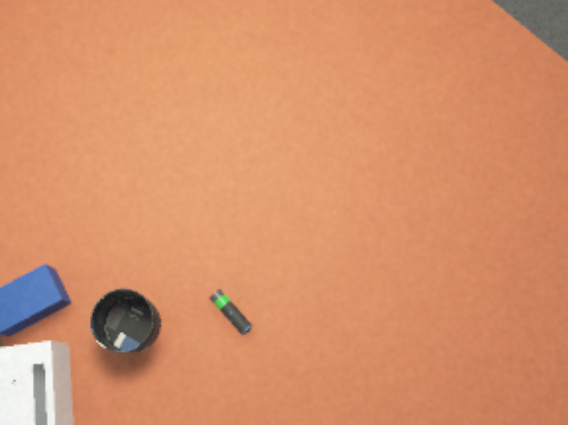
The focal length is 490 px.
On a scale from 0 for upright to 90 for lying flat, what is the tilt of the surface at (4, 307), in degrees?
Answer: 90
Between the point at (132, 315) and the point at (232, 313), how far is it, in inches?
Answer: 4
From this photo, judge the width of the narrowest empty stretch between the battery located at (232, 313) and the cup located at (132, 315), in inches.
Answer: 2
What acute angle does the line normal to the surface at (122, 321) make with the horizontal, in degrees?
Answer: 90
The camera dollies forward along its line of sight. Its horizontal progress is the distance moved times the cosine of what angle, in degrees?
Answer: 71
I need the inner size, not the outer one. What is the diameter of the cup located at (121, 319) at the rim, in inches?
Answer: 2
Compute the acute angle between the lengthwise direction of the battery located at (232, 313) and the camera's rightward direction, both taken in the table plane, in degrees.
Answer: 47
